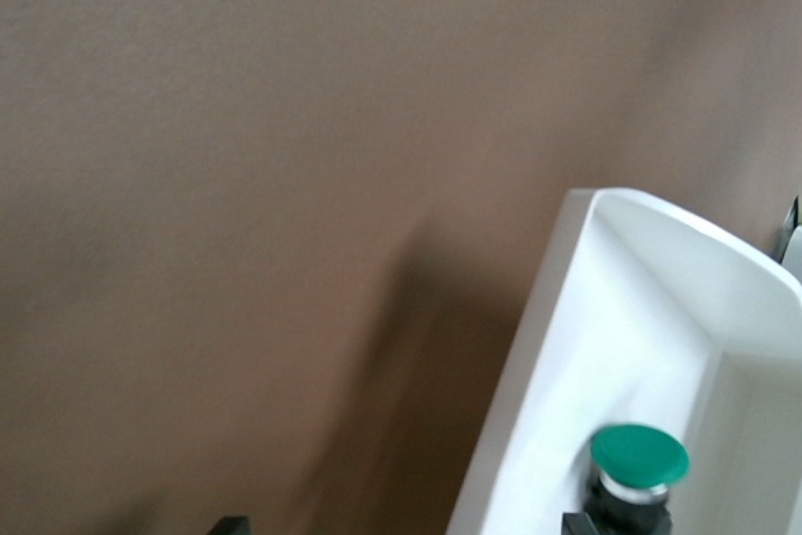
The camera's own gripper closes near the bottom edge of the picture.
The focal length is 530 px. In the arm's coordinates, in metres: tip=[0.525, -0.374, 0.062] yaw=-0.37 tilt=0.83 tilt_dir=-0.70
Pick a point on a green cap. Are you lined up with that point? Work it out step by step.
Green cap: pixel (637, 456)
Going straight down, the gripper lands at: (285, 444)
Error right in the image: about 0.104 m
Error up in the image: about -0.013 m
Image right, in the arm's axes = (cos(yaw), sin(yaw)) = (cos(-0.37), sin(-0.37)) = (0.932, -0.362)
Image up, in the arm's axes = (-sin(yaw), cos(yaw)) = (0.362, 0.932)
Move = error right * image right + error up * image up = 0.104 * (0.932, -0.362) + (-0.013) * (0.362, 0.932) = (0.092, -0.050) m
New position = tip + move = (0.525, -0.374) + (0.092, -0.050) = (0.617, -0.424) m
Length of the move = sqrt(0.092^2 + (-0.050)^2) = 0.105 m
Lined up (within 0.02 m)? 0.105 >= 0.02, so no
